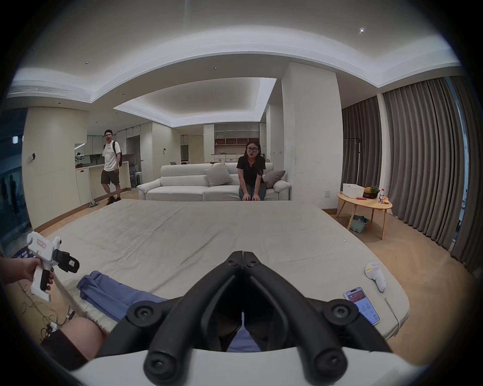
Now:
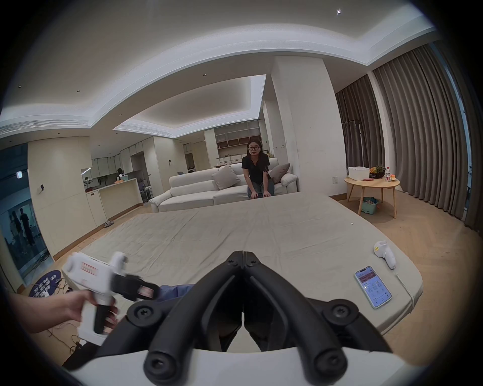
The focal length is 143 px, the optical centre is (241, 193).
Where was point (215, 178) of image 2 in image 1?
[207, 174]
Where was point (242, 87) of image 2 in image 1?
[249, 87]
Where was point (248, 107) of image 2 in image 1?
[251, 109]
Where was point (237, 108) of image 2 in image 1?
[240, 107]
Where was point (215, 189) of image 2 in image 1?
[206, 184]
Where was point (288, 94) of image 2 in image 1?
[295, 102]
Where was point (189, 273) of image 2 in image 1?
[168, 272]
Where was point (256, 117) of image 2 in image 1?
[259, 119]
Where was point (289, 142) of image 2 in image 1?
[288, 150]
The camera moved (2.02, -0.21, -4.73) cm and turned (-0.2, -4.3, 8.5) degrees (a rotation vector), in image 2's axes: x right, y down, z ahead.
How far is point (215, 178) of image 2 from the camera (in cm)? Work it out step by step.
Same point in image 1: (207, 174)
Lens distortion: small
Without the rotation = (207, 174) rotated by (0.2, 4.3, -8.5) degrees = (216, 178)
Parallax in x = 216 - 215 = 1 px, too small to triangulate
Depth ≈ 263.5 cm
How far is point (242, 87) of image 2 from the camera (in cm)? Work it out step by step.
Same point in image 1: (249, 87)
Lens distortion: too large to triangulate
Depth ≈ 291.7 cm
